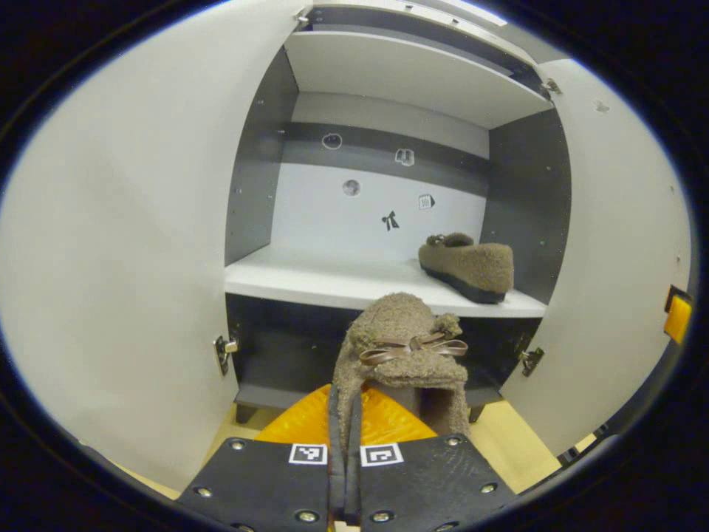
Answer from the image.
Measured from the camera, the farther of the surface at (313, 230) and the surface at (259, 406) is the surface at (313, 230).
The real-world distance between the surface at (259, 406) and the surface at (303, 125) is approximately 0.387 m.
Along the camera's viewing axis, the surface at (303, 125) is 0.243 m out.
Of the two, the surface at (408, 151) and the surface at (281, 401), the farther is the surface at (408, 151).
